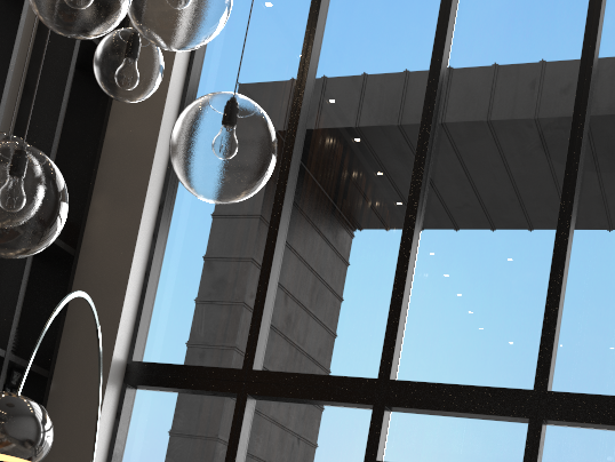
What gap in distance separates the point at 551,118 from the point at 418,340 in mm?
1443

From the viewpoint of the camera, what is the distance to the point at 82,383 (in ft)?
20.1

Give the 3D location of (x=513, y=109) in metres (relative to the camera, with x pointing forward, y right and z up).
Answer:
(6.11, 1.17, 0.67)

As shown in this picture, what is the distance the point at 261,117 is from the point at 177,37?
259mm

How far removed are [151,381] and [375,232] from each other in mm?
1641

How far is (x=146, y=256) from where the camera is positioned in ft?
21.4

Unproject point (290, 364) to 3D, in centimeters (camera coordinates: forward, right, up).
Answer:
(597, -10, -79)

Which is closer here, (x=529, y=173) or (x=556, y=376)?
(x=556, y=376)

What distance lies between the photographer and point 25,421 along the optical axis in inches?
123

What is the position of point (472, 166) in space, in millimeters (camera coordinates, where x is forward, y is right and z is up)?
(6058, 944, 351)

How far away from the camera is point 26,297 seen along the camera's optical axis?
21.4ft

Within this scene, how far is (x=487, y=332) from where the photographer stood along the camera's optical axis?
5.61 m

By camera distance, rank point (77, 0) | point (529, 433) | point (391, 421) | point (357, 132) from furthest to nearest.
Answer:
point (357, 132), point (391, 421), point (529, 433), point (77, 0)

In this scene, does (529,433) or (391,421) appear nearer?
(529,433)

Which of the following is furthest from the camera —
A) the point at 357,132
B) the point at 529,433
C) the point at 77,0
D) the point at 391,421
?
the point at 357,132

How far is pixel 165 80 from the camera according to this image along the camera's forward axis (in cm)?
683

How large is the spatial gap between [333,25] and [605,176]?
2074 millimetres

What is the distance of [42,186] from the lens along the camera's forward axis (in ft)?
6.64

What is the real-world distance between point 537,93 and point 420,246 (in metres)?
1.08

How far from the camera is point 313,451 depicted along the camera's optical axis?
18.7 ft

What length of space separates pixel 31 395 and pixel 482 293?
9.35 feet

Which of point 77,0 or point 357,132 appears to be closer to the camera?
point 77,0

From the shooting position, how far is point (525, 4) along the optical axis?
6361mm
